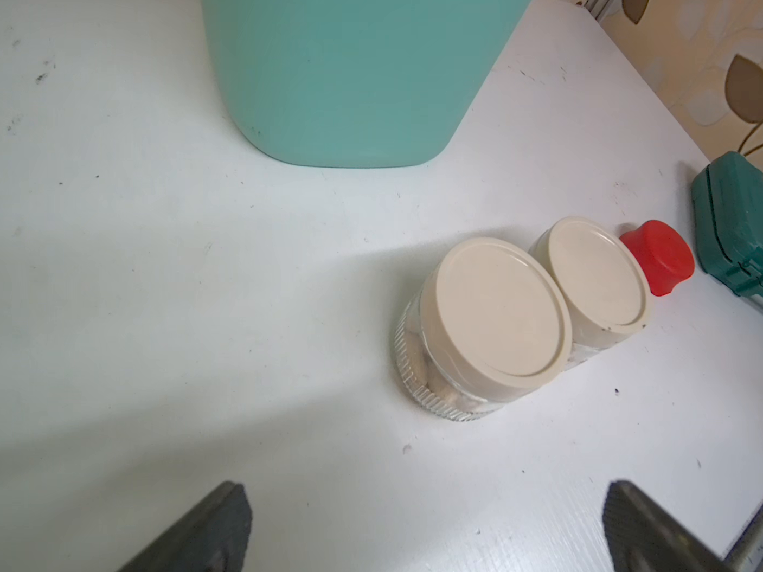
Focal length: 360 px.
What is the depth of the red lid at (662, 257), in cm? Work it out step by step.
Real span ~ 6.3 cm
Endpoints: (643, 223), (678, 283)
Span in pixels = sqrt((678 - 643)**2 + (283 - 223)**2) = 69 px
Distance = focal length * real span / span in pixels = 360 * 6.3 / 69 = 32.9 cm
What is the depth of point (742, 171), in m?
0.452
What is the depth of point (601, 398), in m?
0.274
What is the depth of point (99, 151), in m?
0.213
